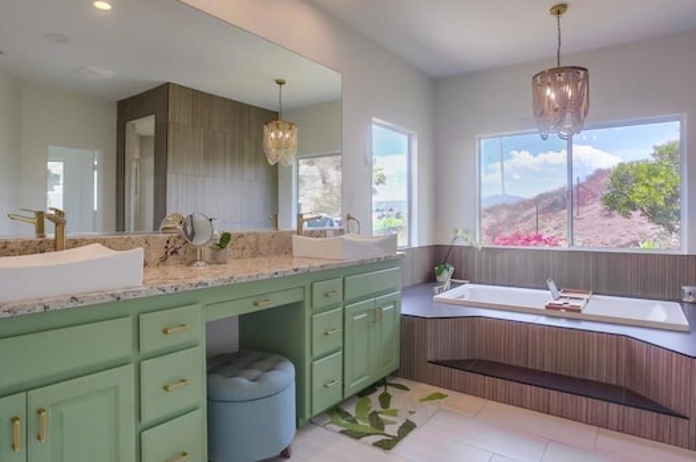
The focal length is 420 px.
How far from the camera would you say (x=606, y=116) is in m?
3.74

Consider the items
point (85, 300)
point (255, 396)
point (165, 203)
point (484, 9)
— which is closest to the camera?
point (85, 300)

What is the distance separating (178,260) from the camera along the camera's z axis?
7.26 feet

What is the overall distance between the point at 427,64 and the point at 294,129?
1.95 metres

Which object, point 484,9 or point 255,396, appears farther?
point 484,9

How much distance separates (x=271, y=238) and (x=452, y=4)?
2.05 m

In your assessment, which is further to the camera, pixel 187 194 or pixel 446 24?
pixel 446 24

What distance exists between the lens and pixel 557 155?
406 centimetres

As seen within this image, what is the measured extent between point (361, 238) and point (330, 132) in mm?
821

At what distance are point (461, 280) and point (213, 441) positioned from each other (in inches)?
122

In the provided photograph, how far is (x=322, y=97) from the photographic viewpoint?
9.87ft

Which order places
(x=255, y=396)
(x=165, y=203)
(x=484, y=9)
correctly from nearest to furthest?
(x=255, y=396) < (x=165, y=203) < (x=484, y=9)

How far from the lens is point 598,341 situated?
262 cm

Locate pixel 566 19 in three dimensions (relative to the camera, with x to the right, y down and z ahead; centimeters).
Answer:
(164, -159, 319)

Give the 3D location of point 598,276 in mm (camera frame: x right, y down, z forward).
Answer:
(2221, 405, 3812)

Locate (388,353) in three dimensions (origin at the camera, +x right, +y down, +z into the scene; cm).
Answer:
(27, 81, 283)

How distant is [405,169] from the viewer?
4.29 meters

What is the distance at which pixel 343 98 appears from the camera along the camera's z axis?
318cm

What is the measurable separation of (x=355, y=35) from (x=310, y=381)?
2590 mm

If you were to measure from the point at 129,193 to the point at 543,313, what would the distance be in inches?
109

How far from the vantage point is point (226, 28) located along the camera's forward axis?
7.68ft

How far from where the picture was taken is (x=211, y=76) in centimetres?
237

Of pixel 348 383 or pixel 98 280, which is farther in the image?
pixel 348 383
